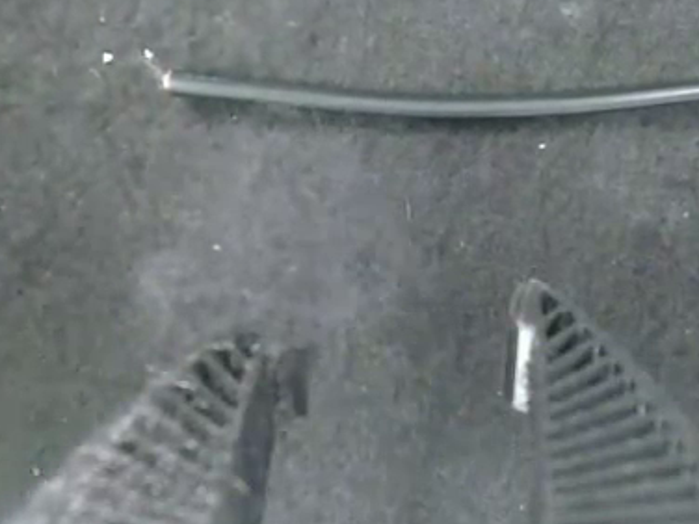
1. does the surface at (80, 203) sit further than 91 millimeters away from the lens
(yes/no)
Yes.
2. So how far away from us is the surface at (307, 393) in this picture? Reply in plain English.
The surface at (307, 393) lies at roughly 161 millimeters from the camera.
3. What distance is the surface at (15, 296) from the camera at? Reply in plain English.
Along the camera's viewing axis, the surface at (15, 296) is 166 millimeters out.
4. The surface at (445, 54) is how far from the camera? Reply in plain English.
The distance between the lens and the surface at (445, 54) is 155 millimeters.
